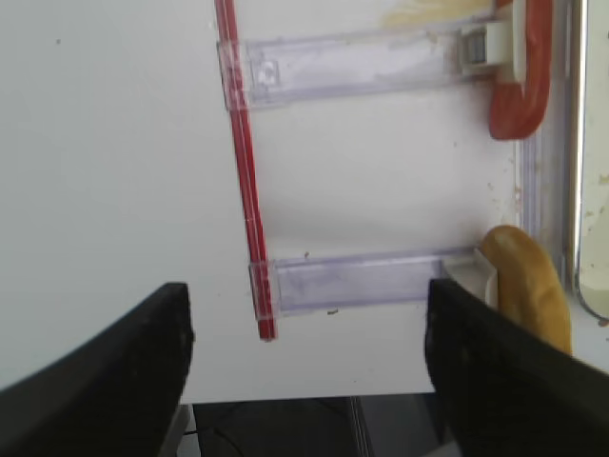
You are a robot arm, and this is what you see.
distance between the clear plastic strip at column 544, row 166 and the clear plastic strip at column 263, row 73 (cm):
17
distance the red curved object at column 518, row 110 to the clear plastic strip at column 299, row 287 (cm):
16
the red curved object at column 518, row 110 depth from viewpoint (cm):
23
